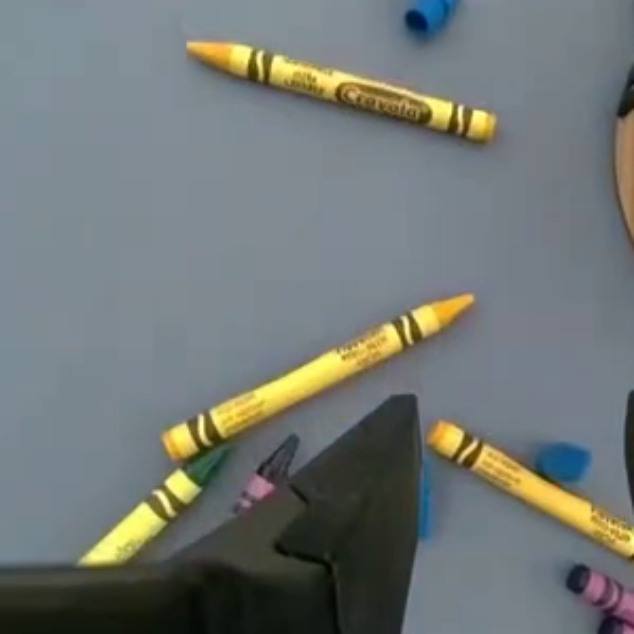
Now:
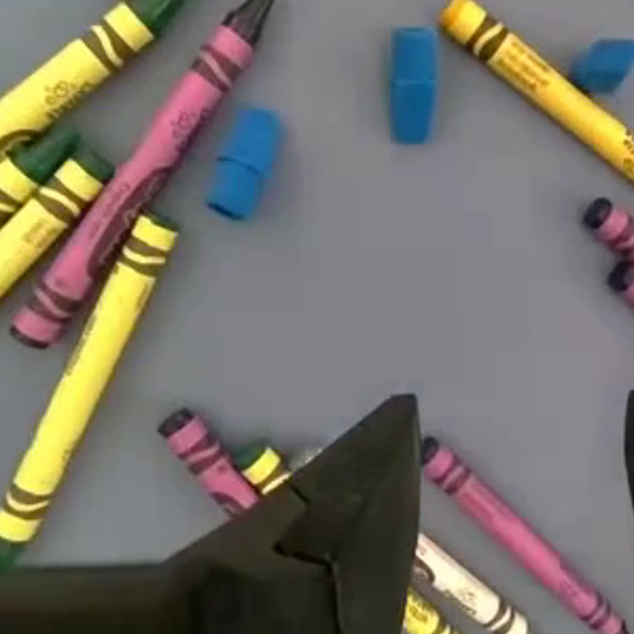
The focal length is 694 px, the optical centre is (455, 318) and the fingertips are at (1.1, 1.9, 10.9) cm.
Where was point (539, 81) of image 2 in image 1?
[514, 480]
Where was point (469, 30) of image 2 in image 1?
[453, 447]
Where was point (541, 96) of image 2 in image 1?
[518, 490]
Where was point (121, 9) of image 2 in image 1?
[177, 474]
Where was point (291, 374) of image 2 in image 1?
out of view
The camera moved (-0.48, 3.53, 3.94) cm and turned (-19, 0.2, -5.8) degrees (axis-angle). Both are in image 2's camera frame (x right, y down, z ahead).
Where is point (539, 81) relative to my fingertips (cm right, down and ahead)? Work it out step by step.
Match in image 1: (514, 480)
Lens distortion: small
Without the rotation = (514, 480) rotated by (19, -0.2, 5.8) degrees = (506, 252)
Shift in y = 252 - 81 = 171 px
Pixels from centre = 252 - 318 = -66 px
Depth = (focal length * move down - pixels from centre * move ahead) / shift = (694 * 3.53 - (-66) * 3.94) / 171 = (2449.82 - (-260.04)) / 171 = 2709.86 / 171 = 15.8 cm
Right of the camera = (x - centre x) * depth / focal length = (539 - 455) * 15.8 / 694 = 1.9 cm
Down from the camera = (y - centre y) * depth / focal length = (81 - 318) * 15.8 / 694 = -5.4 cm
From the fingertips = (right, down, depth) - fingertips = (1.9, -5.4, 15.8) - (1.1, 1.9, 10.9) = (0.8, -7.3, 4.9) cm
Would closing now pinch that exact spot? no
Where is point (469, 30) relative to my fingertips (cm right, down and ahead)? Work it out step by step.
Match in image 1: (453, 447)
Lens distortion: small
Without the rotation = (453, 447) rotated by (19, -0.2, 5.8) degrees = (449, 214)
Shift in y = 214 - 30 = 184 px
Pixels from centre = 214 - 318 = -104 px
Depth = (focal length * move down - pixels from centre * move ahead) / shift = (694 * 3.53 - (-104) * 3.94) / 184 = (2449.82 - (-409.76)) / 184 = 2859.58 / 184 = 15.5 cm
Right of the camera = (x - centre x) * depth / focal length = (469 - 455) * 15.5 / 694 = 0.3 cm
Down from the camera = (y - centre y) * depth / focal length = (30 - 318) * 15.5 / 694 = -6.4 cm
From the fingertips = (right, down, depth) - fingertips = (0.3, -6.4, 15.5) - (1.1, 1.9, 10.9) = (-0.8, -8.3, 4.6) cm
Would closing now pinch that exact spot? no
